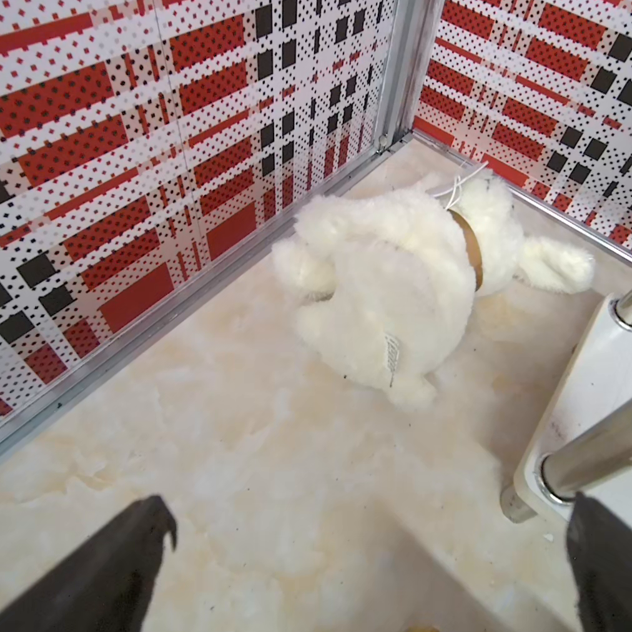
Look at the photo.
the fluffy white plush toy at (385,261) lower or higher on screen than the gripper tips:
higher
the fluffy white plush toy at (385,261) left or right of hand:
right
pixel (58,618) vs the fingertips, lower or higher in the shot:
lower
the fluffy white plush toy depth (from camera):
279 mm
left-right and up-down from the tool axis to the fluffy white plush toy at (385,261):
17 mm right, 27 mm down
